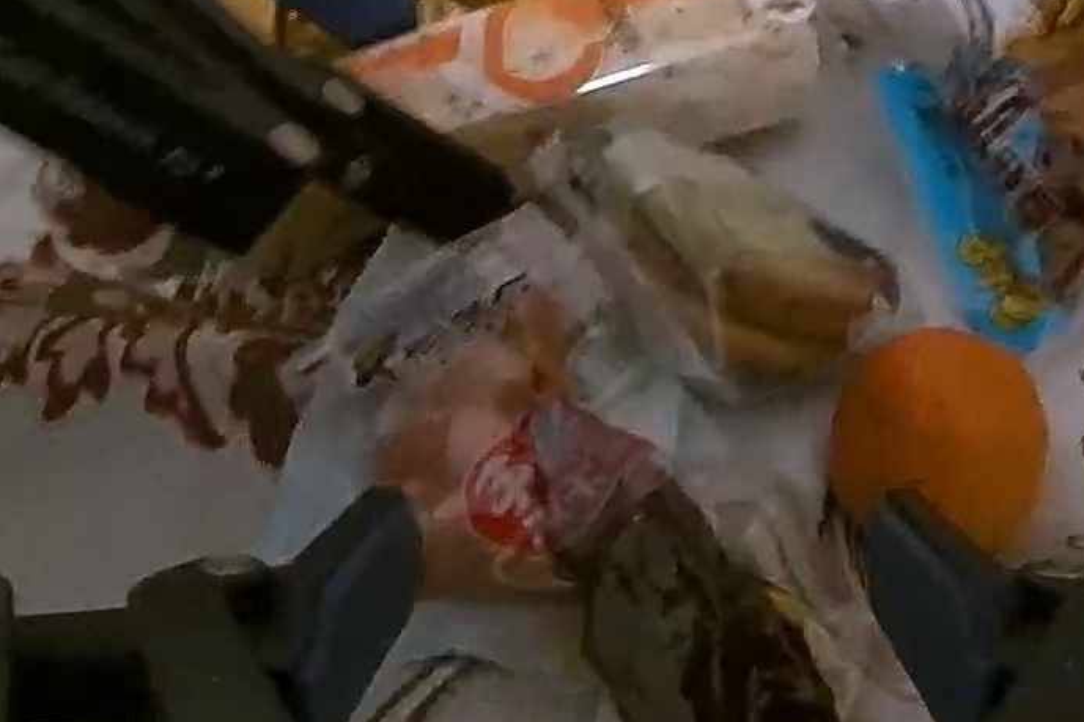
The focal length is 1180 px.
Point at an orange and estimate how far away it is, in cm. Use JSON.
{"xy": [938, 412], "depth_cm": 17.3}
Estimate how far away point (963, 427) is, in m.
0.17
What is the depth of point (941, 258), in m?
0.23
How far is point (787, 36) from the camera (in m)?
0.24
